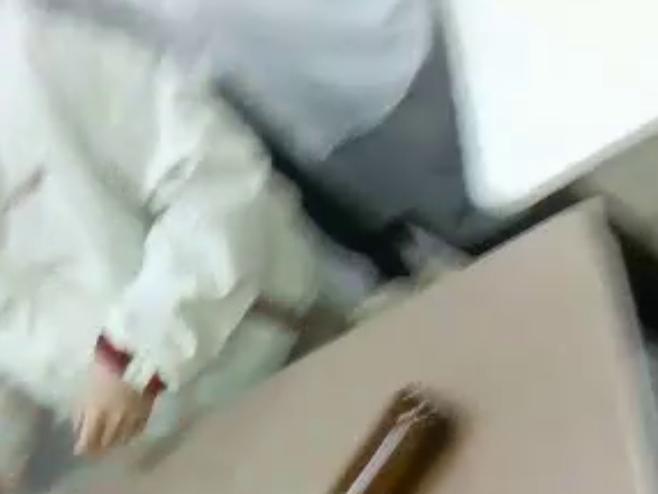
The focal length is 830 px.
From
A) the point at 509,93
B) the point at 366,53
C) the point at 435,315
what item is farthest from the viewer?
the point at 366,53

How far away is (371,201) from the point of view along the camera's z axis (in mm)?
1460

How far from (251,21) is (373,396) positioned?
645 millimetres

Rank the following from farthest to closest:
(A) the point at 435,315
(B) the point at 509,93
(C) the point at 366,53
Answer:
(C) the point at 366,53, (B) the point at 509,93, (A) the point at 435,315

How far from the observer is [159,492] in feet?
2.857

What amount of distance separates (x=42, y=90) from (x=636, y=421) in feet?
2.167

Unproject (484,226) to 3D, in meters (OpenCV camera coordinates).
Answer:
(0.272, -0.040, 1.448)

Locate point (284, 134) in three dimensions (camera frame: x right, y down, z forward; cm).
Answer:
(-6.7, -17.7, 130.0)

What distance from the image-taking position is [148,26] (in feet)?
3.870

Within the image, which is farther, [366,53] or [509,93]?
[366,53]

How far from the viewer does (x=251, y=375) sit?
0.999 metres

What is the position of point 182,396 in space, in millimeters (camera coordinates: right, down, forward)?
(-172, 177, 970)

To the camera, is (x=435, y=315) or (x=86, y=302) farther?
(x=86, y=302)

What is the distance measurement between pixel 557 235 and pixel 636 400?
0.615 feet

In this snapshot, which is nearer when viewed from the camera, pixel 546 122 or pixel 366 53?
pixel 546 122

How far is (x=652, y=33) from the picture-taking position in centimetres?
77.2

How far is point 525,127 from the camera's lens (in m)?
0.832

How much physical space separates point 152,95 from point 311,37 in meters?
0.348

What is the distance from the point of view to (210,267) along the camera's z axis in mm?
872

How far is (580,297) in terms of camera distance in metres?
0.642

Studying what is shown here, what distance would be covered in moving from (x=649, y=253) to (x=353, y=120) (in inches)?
28.39

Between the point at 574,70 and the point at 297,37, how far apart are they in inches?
18.74

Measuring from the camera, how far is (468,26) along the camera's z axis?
3.374 feet
